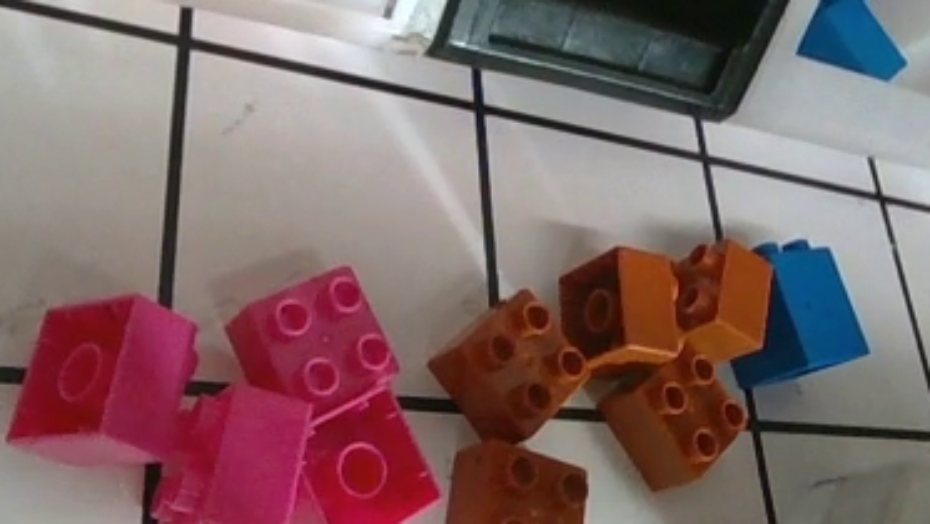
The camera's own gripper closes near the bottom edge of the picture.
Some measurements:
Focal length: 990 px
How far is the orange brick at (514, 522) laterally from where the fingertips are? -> Compared with the fingertips, the orange brick at (514, 522) sits off to the side by 1.8 cm to the right.
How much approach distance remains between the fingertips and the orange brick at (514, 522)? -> Measured along the approach axis, the fingertips are short of the orange brick at (514, 522) by 11.4 cm.
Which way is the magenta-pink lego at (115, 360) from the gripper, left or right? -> Aligning the TCP with the magenta-pink lego at (115, 360) requires a shift to the left.
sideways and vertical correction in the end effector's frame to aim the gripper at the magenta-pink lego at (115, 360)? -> The in-plane displacement from the gripper axis to the magenta-pink lego at (115, 360) amounts to 7.0 cm to the left and 5.9 cm down.
